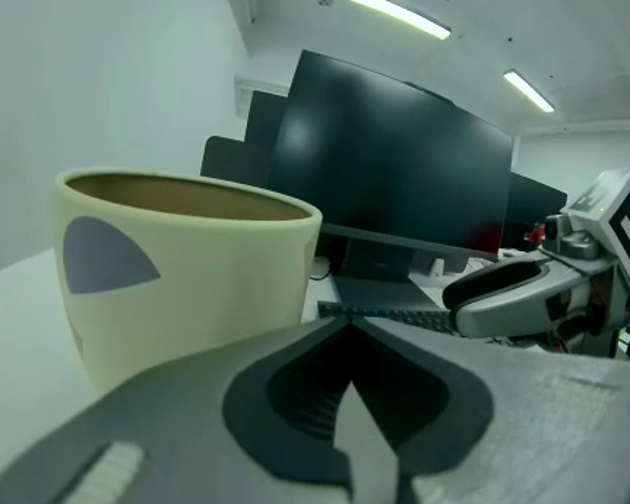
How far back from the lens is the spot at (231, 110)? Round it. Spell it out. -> Two hundred forty-one centimetres.
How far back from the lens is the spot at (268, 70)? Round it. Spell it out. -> Two hundred thirty-five centimetres.
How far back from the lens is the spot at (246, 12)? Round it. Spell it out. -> One hundred seventy-nine centimetres.
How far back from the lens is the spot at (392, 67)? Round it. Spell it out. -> Two hundred thirty-eight centimetres.
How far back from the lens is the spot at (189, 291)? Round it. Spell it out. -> Eight centimetres.
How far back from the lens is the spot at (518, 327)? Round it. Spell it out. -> Eleven centimetres.
